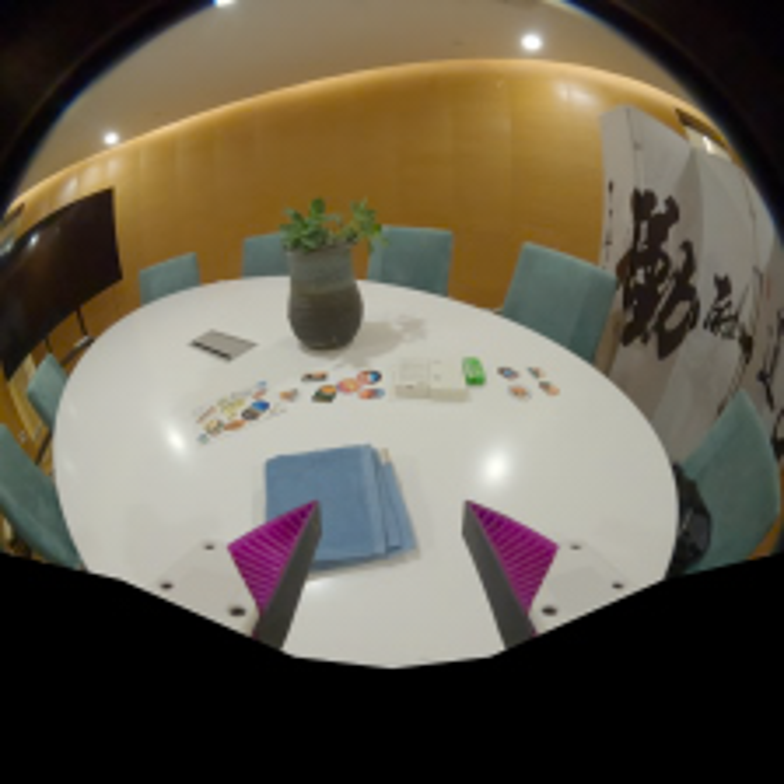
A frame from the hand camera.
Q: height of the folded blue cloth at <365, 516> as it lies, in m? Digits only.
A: 0.057
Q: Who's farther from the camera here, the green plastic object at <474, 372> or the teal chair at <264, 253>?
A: teal chair
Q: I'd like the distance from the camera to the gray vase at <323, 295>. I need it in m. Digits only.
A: 0.708
